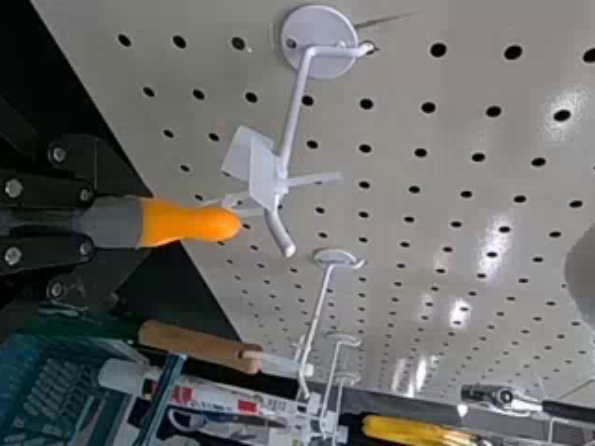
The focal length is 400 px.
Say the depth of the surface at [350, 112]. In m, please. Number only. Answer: 0.197
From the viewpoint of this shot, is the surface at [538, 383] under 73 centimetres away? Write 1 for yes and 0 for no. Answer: 1
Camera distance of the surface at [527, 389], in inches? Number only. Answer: 18.1
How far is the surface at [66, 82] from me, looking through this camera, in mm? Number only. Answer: 248
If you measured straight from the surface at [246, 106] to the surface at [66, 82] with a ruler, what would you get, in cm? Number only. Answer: 12.3
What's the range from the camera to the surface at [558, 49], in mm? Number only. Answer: 150
